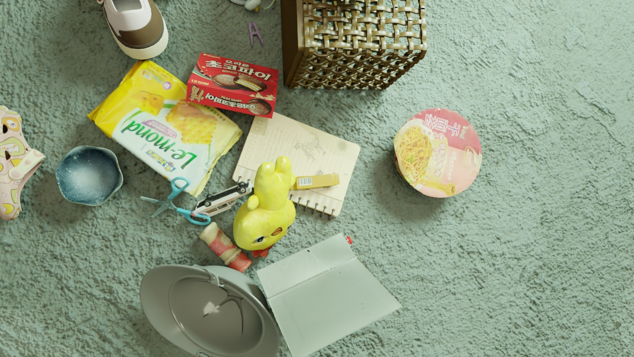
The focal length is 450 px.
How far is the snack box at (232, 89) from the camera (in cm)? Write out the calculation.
Endpoints: (187, 80), (276, 100)
Physical size ≈ 16.9 cm
Apparent size = √((276 − 187)² + (100 − 80)²) = 91 px
Depth = focal length × physical size ÷ apparent size = 450 × 16.9 ÷ 91 = 83.6 cm
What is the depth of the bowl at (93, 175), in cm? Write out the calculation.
Endpoints: (55, 175), (122, 175)
Physical size ≈ 12.2 cm
Apparent size = 122 − 55 = 67 px
Depth = focal length × physical size ÷ apparent size = 450 × 12.2 ÷ 67 = 81.9 cm
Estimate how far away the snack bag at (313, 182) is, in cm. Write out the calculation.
Endpoints: (294, 183), (339, 179)
Physical size ≈ 8.7 cm
Apparent size = √((339 − 294)² + (183 − 179)²) = 45 px
Depth = focal length × physical size ÷ apparent size = 450 × 8.7 ÷ 45 = 87.0 cm
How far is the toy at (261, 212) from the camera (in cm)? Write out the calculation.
Endpoints: (288, 158), (244, 249)
Physical size ≈ 18.4 cm
Apparent size = √((288 − 244)² + (249 − 158)²) = 101 px
Depth = focal length × physical size ÷ apparent size = 450 × 18.4 ÷ 101 = 82.0 cm
